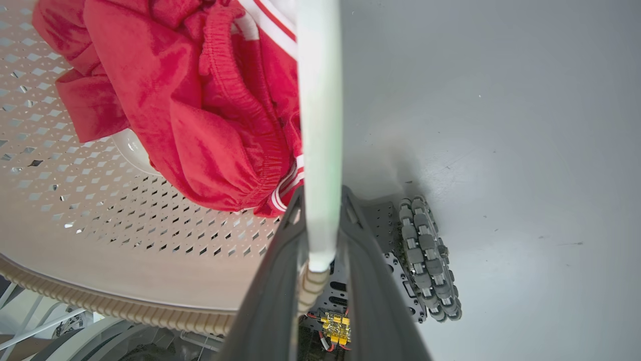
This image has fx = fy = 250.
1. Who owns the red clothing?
I can't tell from the photo who owns the red clothing.
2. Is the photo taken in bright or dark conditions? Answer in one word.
Bright
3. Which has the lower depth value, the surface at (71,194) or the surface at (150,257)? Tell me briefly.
I'd say the surface at (150,257).
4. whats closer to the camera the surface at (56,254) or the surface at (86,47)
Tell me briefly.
The surface at (56,254), by the look of it.
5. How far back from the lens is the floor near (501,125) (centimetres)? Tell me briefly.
That's 18.8 centimeters.
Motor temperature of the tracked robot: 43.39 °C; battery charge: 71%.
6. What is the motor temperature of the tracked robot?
The motor temperature of the tracked robot is 43.39 °C.
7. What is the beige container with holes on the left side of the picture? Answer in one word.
Basket
